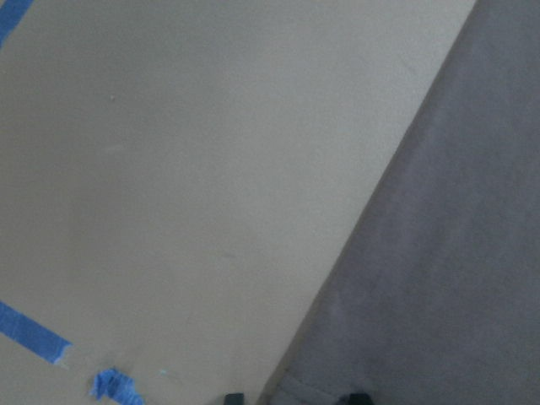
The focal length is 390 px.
Q1. Give the depth of the spot at pixel (491, 384) relative to the camera. Report lengths in inches.
A1. around 6.1 inches

Q2. What depth does the camera see the spot at pixel (444, 359) at? Report lengths in inches.
A2. around 6.1 inches

Q3. Quick one: depth of the spot at pixel (37, 116)? Report lengths in inches.
A3. around 6.3 inches

Q4. Given 3 inches, is the spot at pixel (56, 13) nearer the camera than that?
A4. no

Q5. In the actual world, the spot at pixel (56, 13) is how far from the spot at pixel (414, 122)? Report lengths in inches.
A5. around 6.2 inches

Q6. Range to the spot at pixel (414, 122)? Report lengths in inches.
A6. around 6.4 inches

Q7. What distance separates the spot at pixel (4, 99) from the camera? Report lengths in inches.
A7. around 6.3 inches

Q8. What's the depth to the spot at pixel (380, 380)? Report lengths in inches.
A8. around 6.0 inches

